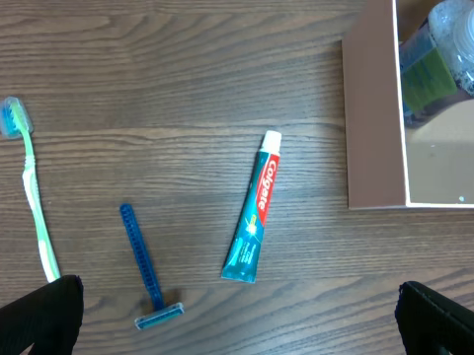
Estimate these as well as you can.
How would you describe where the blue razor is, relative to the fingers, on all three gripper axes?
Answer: 2.7 inches to the left, 6.4 inches down and 5.2 inches forward.
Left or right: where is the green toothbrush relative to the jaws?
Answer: Left.
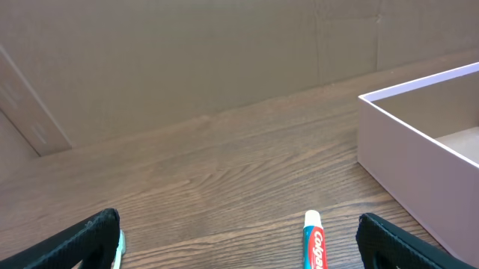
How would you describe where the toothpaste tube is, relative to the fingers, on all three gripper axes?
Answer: 2.9 inches to the right, 4.9 inches down and 4.2 inches forward.
